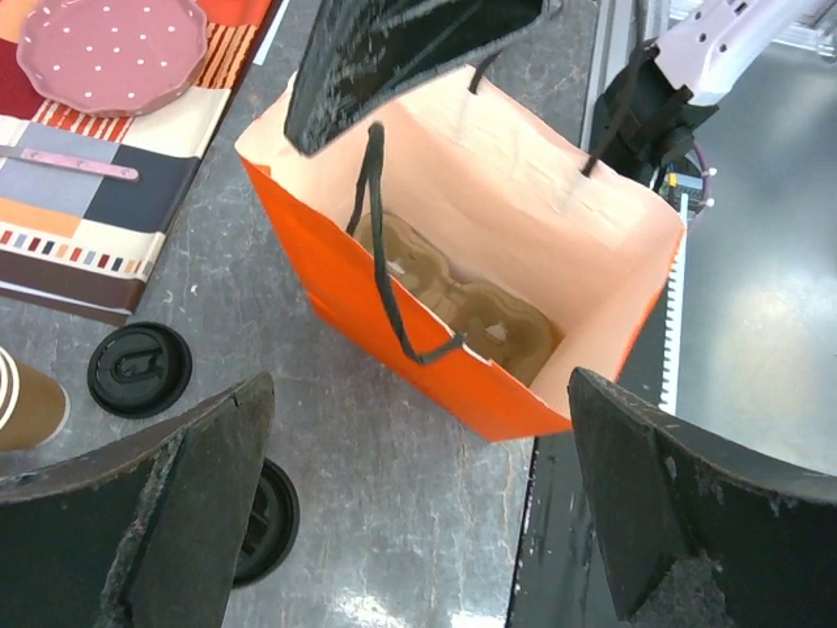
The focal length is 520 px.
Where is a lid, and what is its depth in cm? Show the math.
Pixel: (140, 365)
Endpoints: (107, 337), (173, 404)
Span in the image = √((173 - 107)² + (404 - 337)²) = 94 px
True span ≈ 8.6 cm
Depth = focal length × true span / span in the image = 520 × 8.6 / 94 = 47.6 cm
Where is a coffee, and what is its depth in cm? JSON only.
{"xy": [33, 399], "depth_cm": 39.3}
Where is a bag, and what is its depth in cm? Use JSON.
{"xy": [478, 175], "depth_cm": 34.6}
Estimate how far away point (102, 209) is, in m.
0.515
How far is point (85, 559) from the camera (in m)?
0.067
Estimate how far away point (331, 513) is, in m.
0.445
